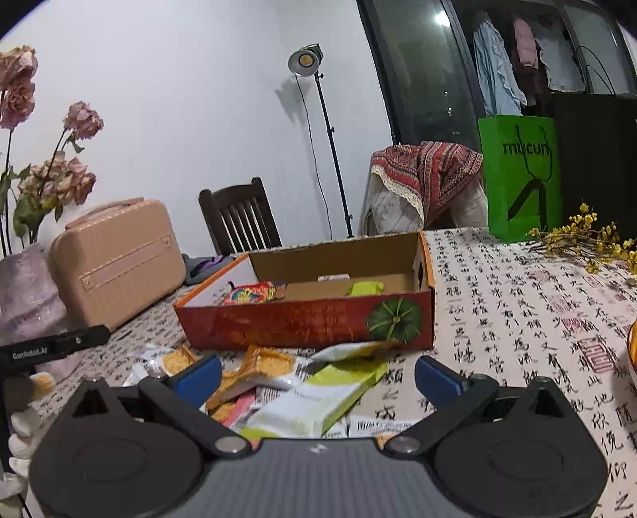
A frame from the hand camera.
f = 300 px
Give the depth of the point at (519, 409) relative to the camera.
Answer: Relative to the camera, the point at (519, 409) sits at a depth of 6.1 centimeters.
What is the distance between the camera and the point at (384, 206)?
Answer: The camera is separated from the point at (384, 206) by 117.3 centimeters.
Checking: how far is the point at (293, 504) from my camera right now?
Answer: The camera is separated from the point at (293, 504) by 4.0 centimeters.
